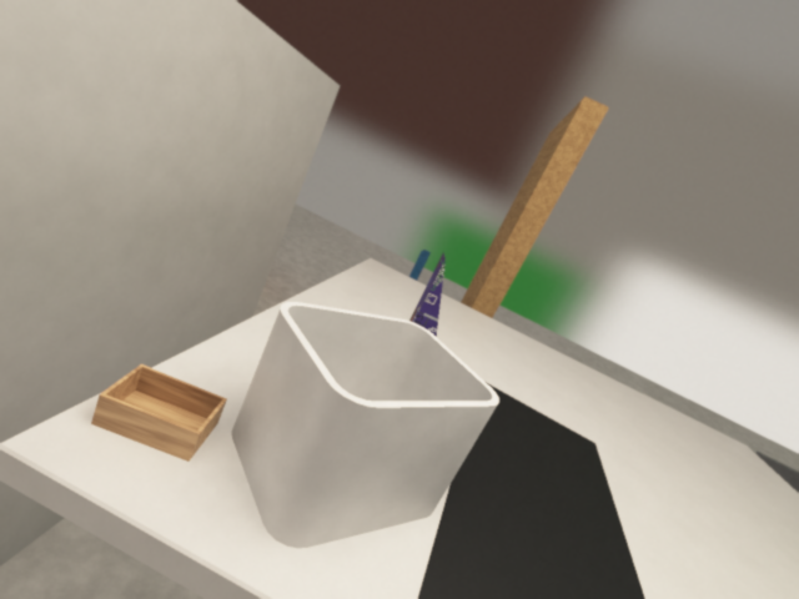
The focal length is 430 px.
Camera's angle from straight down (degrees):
74°
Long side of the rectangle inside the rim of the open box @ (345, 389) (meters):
0.16 meters
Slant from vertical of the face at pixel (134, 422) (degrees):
0°
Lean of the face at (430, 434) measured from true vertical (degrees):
0°
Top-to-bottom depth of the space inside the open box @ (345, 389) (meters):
0.12 meters
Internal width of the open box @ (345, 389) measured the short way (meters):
0.13 meters
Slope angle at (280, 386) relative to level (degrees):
90°
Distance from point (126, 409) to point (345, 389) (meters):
0.20 meters
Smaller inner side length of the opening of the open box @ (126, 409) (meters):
0.05 meters
